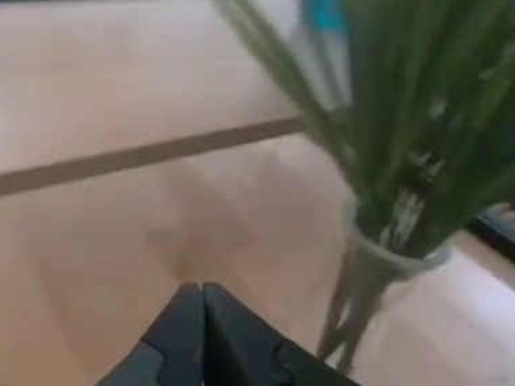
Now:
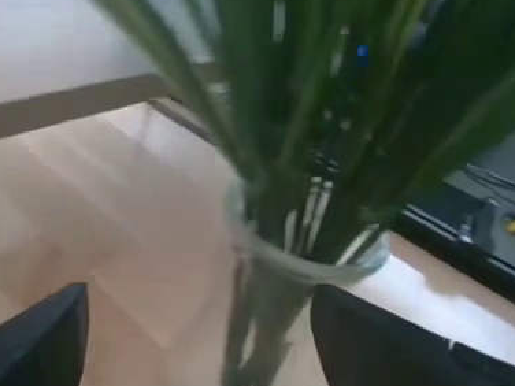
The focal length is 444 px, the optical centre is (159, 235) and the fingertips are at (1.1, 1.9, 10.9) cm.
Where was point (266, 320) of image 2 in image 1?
[360, 296]
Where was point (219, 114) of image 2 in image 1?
[344, 154]
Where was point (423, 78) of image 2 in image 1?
[478, 145]
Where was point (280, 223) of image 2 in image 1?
[378, 229]
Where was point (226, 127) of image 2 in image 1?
[348, 163]
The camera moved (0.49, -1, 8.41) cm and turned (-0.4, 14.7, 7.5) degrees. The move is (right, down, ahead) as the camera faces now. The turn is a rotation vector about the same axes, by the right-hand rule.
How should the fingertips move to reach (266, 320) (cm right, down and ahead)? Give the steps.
Same point in image 1: (360, 296)
Lens distortion: small
Corrected for the turn = (360, 296) rotated by (0.4, -14.7, -7.5) degrees = (240, 271)
Parallax in y = 271 - 320 = -49 px
Pixels from centre = 271 - 235 = 36 px
Depth = (focal length · move down - pixels from centre · move ahead) / parallax = (444 · (-1) - 36 · 8.41) / (-49) = (-444 - 302.76) / (-49) = -746.76 / (-49) = 15.2 cm
Right of the camera = (x - centre x) · depth / focal length = (266 - 159) · 15.2 / 444 = 3.7 cm
Down from the camera = (y - centre y) · depth / focal length = (320 - 235) · 15.2 / 444 = 2.9 cm
From the fingertips = (right, down, depth) - fingertips = (3.7, 2.9, 15.2) - (1.1, 1.9, 10.9) = (2.6, 1.0, 4.3) cm
Between the fingers? no
